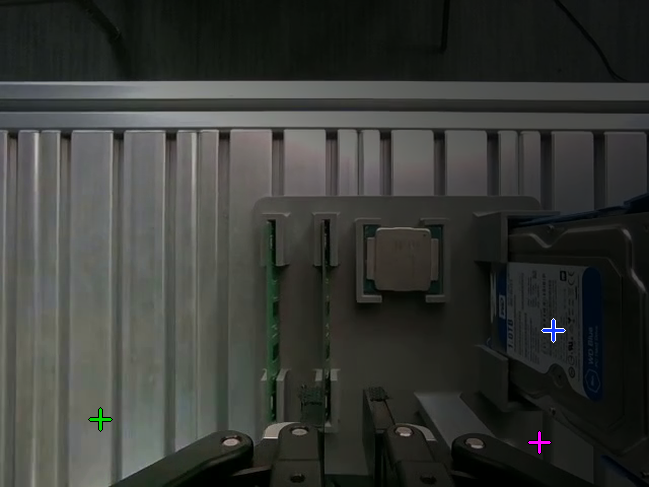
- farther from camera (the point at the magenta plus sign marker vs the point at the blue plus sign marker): point at the magenta plus sign marker
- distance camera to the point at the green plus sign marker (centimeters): 29.1
